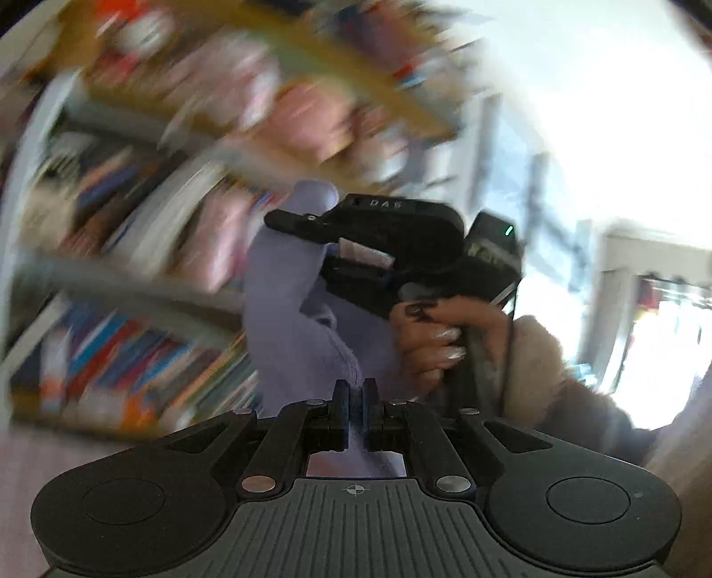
> What's the camera's distance to the spot at pixel [201, 367]?
The camera is separated from the spot at pixel [201, 367] by 62 centimetres.
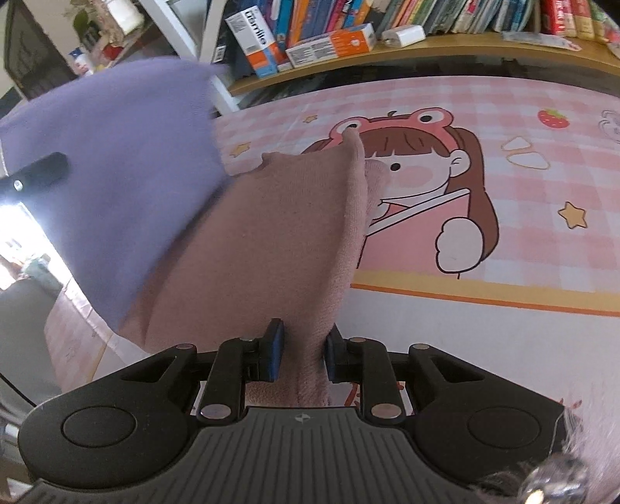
> What's the camera's distance to the spot at pixel [517, 173]?
The camera is separated from the spot at pixel [517, 173] by 17 centimetres.
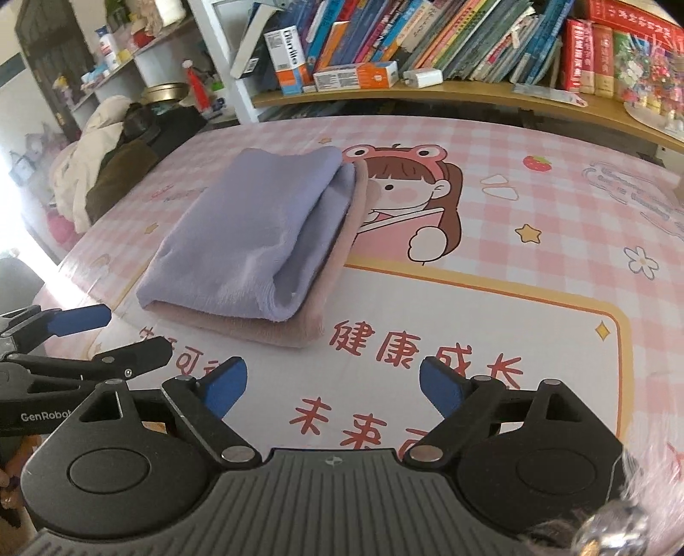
> What's the camera's distance to the spot at pixel [589, 392]?
The camera is separated from the spot at pixel [589, 392] by 15 centimetres.
